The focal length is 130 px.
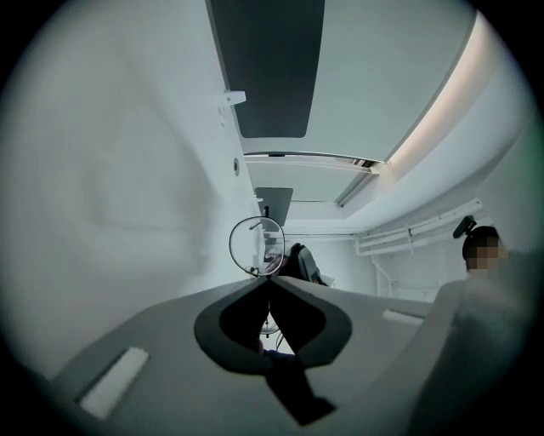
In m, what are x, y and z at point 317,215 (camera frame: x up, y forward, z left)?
(0.008, 1.316, -0.476)

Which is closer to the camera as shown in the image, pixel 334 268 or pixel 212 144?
pixel 212 144

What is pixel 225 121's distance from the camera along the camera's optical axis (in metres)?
0.304

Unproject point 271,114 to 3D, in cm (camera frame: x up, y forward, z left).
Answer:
(31.4, 33.9, 0.3)

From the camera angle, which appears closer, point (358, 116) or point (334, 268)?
point (358, 116)

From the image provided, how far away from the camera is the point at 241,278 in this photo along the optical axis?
21.82 inches

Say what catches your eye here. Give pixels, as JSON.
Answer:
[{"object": "glasses", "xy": [255, 246]}]

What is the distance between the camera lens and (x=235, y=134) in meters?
0.403

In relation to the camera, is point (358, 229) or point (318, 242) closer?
point (358, 229)

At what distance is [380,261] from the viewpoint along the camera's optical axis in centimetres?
175.3

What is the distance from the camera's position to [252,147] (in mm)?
652

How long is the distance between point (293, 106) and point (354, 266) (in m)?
2.420

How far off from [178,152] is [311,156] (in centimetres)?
84.1

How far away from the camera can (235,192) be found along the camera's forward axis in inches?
17.73

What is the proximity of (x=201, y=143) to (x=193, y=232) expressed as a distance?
0.578 feet

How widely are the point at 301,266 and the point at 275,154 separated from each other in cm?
73.0

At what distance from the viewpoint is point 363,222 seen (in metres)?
1.418

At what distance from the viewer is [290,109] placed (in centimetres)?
32.1
